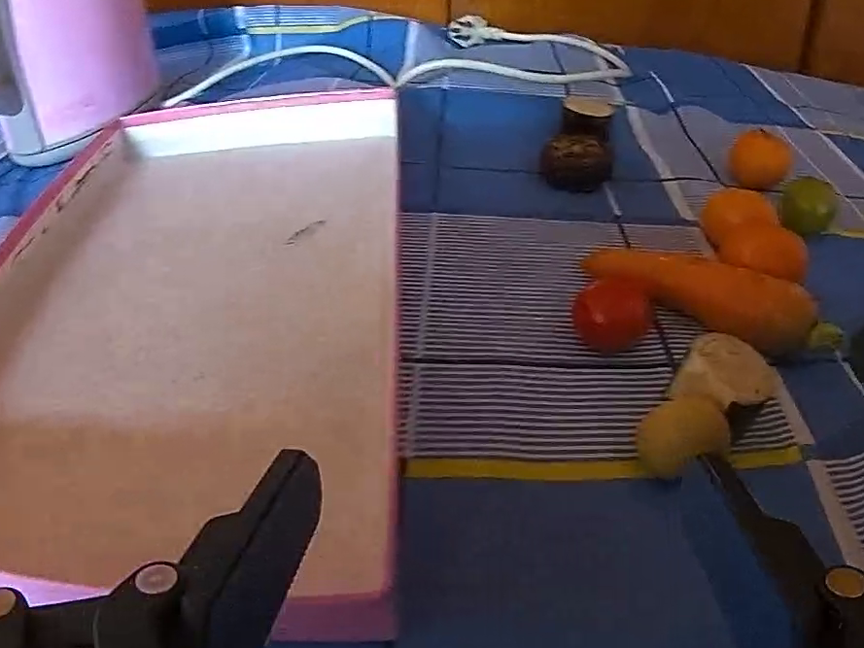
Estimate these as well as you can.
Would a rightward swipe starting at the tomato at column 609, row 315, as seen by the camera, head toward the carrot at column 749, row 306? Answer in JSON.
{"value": "yes"}
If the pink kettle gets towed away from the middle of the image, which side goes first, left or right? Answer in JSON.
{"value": "left"}
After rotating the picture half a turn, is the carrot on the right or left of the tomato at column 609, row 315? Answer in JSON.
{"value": "left"}
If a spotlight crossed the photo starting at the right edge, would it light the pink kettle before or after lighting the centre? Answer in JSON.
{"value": "after"}
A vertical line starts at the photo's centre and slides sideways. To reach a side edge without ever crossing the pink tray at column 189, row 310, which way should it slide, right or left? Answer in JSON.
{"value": "right"}
